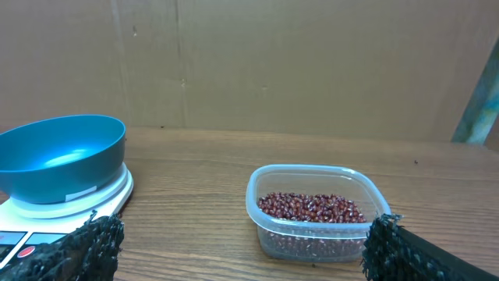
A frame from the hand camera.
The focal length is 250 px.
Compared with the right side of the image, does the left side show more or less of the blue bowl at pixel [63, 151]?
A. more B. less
A. more
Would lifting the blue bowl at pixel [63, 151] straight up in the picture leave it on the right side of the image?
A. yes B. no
B. no
